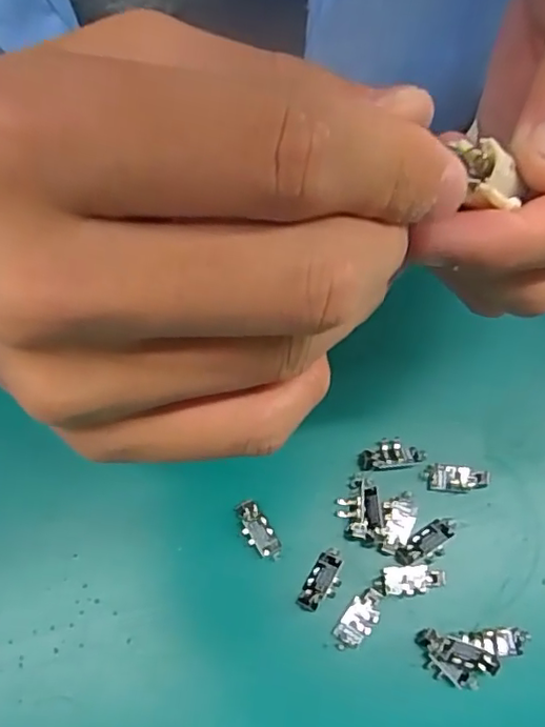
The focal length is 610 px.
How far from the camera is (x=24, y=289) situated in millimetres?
99

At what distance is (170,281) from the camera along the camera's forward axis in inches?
4.10

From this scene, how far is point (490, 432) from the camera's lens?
10.46 inches

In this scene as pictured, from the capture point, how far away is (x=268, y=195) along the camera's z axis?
10.1 centimetres

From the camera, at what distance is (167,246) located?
10.4 cm

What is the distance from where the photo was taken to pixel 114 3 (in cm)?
25.0

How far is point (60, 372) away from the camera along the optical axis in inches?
4.47

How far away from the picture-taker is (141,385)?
0.397ft

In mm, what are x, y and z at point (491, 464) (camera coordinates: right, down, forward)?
(92, 48, 260)

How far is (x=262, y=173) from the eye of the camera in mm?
99
